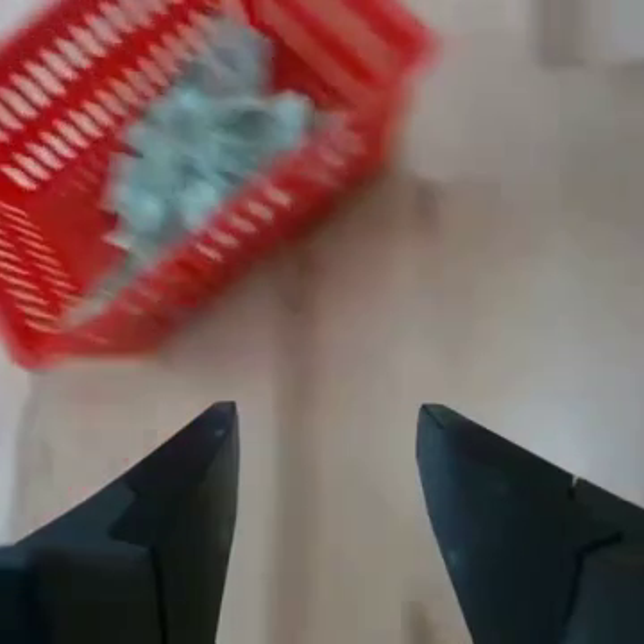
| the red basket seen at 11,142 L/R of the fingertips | Left |
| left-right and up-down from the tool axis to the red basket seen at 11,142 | 11.3 cm to the left and 4.7 cm up |
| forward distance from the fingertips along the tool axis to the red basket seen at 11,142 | 13.7 cm |
